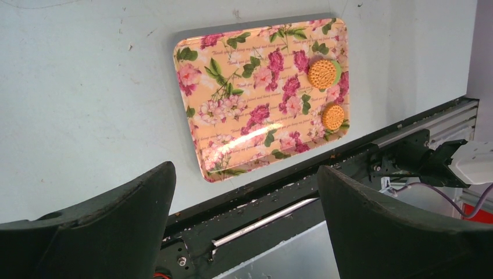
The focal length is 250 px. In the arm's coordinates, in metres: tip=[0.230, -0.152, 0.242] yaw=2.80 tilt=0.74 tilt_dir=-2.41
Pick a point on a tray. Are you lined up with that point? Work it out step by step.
Tray: at (254, 103)
Going straight down, the gripper lands at: (179, 115)
Offset right in the image: about 0.115 m
Offset up in the image: about 0.013 m
Image right, in the arm's axes = (cos(yaw), sin(yaw)) = (cos(2.80), sin(2.80)) = (-0.942, 0.335)
Image up, in the arm's axes = (-sin(yaw), cos(yaw)) = (-0.335, -0.942)
Move = offset right * image right + offset up * image up = 0.115 * (-0.942, 0.335) + 0.013 * (-0.335, -0.942) = (-0.113, 0.026) m
New position = tip + move = (0.230, -0.152) + (-0.113, 0.026) = (0.117, -0.126) m
Length of the move = sqrt((-0.113)^2 + 0.026^2) = 0.116 m
Lined up (within 0.02 m)? 0.116 >= 0.02, so no
